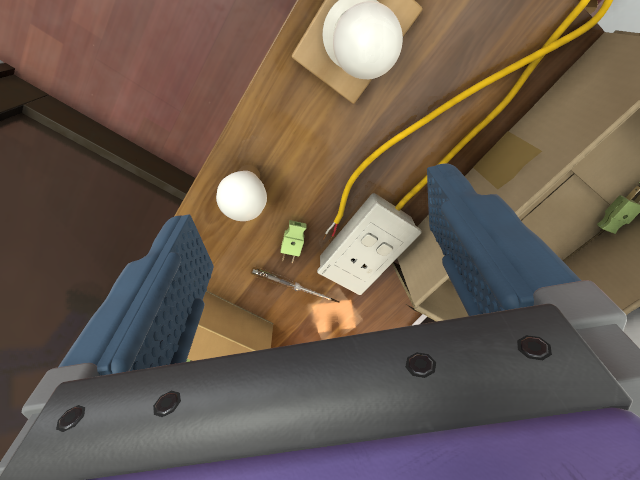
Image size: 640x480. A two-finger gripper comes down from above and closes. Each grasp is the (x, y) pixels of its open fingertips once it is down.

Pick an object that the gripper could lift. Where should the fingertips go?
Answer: [[275, 232], [312, 238]]

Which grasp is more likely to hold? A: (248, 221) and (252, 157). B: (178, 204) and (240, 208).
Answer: A

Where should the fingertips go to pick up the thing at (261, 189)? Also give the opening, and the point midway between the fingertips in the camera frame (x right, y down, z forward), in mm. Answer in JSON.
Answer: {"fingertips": [[209, 178], [276, 201]], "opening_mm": 70, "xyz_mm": [-77, -51, 376]}

